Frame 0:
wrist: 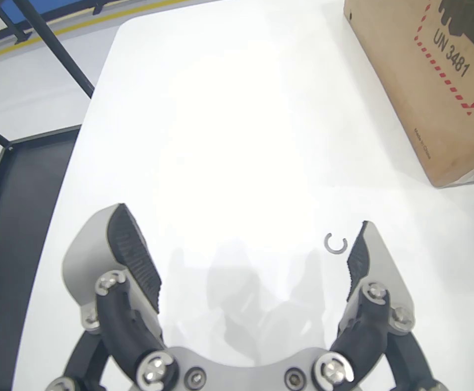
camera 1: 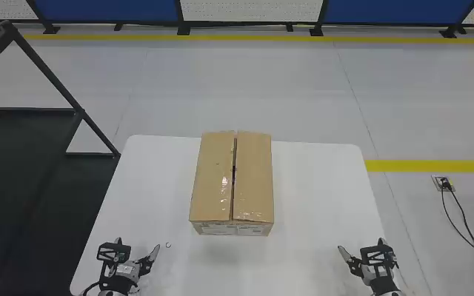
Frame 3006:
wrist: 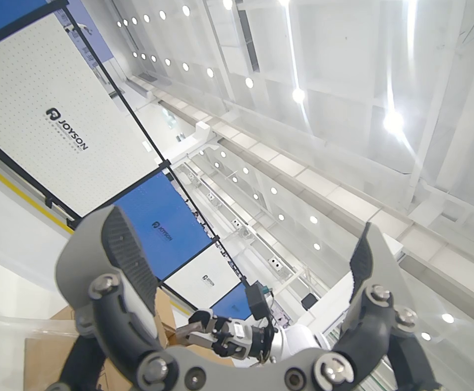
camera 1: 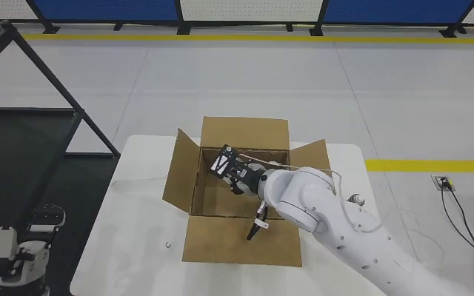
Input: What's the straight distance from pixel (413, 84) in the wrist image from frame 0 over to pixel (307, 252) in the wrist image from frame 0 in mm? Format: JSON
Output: {"result_mm": 182}
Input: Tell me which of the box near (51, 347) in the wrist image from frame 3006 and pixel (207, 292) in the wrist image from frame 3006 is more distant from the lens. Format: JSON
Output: {"result": "pixel (207, 292) in the wrist image from frame 3006"}
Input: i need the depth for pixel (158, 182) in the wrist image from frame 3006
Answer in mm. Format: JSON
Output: {"result_mm": 2694}
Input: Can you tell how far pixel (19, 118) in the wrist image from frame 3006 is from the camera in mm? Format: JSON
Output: {"result_mm": 1815}
